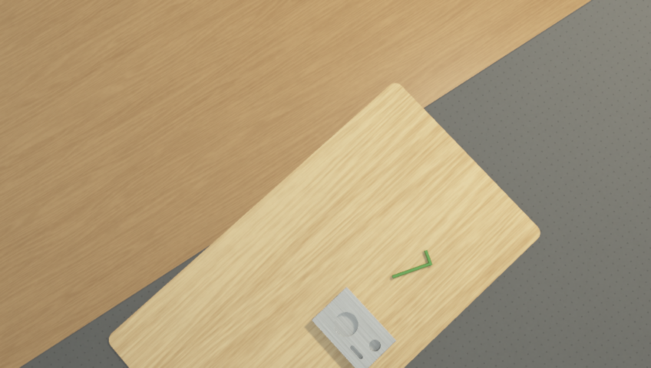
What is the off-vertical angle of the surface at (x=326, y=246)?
Roughly 90°
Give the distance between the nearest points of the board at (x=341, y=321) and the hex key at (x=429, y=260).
Roughly 4.9 cm
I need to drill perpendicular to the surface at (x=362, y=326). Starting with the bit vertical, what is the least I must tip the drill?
Roughly 0°
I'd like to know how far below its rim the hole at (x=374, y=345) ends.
Roughly 0.9 cm
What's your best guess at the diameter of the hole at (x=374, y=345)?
Roughly 1.4 cm
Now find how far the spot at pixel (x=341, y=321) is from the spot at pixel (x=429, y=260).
Roughly 13.3 cm
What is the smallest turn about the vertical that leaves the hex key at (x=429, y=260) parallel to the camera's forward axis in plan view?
Roughly 69°
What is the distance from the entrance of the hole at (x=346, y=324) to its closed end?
Roughly 0.6 cm
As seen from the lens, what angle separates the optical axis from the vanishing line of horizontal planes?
Roughly 82°
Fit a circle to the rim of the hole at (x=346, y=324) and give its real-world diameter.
Roughly 2.9 cm
